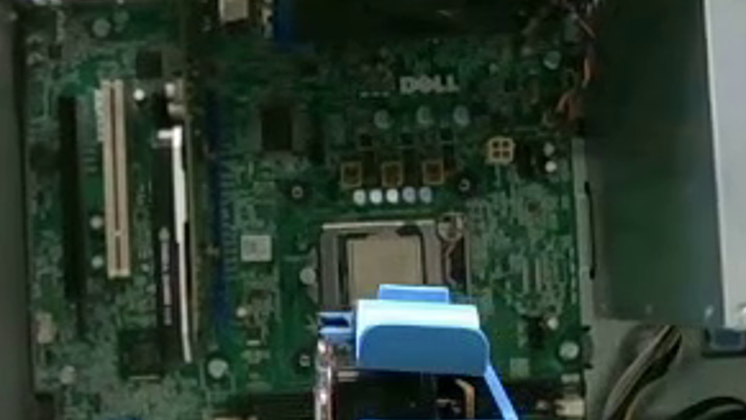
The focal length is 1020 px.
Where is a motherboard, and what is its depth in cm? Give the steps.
Location: (262, 152)
Opposite edges: (31, 265), (577, 251)
Size in pixels = √((577 - 31)² + (265 - 251)²) = 546 px
True size ≈ 24.3 cm
Depth = focal length × true size / size in pixels = 1020 × 24.3 / 546 = 45.4 cm
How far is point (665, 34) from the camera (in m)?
0.355
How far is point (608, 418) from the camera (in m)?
0.443
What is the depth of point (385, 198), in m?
0.451
